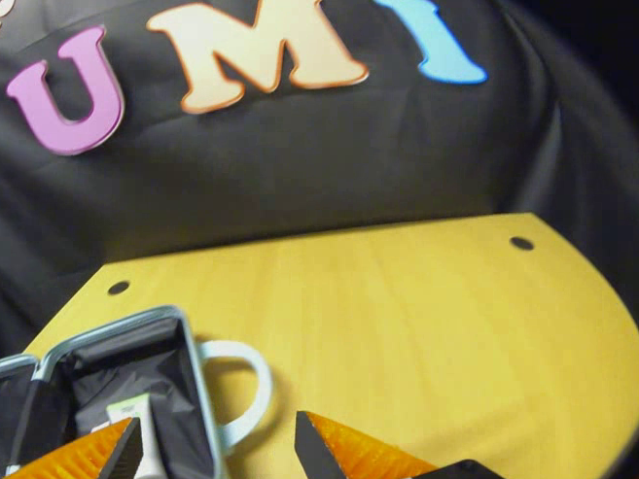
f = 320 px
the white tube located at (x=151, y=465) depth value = 19 cm.
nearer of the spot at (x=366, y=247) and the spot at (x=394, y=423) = The spot at (x=394, y=423).
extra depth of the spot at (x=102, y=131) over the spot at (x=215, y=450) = 31 cm.
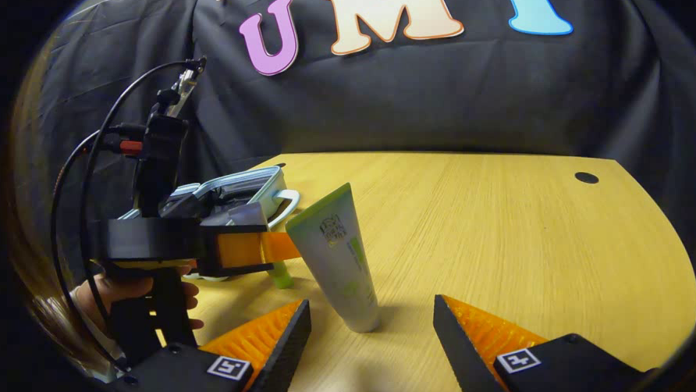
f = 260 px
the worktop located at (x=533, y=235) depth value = 27 cm.
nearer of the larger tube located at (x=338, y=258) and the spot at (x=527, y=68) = The larger tube located at (x=338, y=258).
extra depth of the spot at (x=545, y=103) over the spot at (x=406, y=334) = 23 cm.
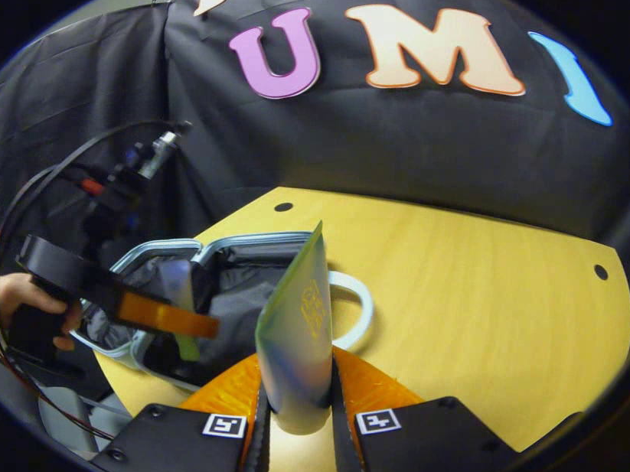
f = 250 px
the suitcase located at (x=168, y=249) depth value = 49 cm.
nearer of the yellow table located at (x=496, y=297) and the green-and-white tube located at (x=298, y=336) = The green-and-white tube.
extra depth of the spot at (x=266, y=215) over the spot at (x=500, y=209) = 19 cm.
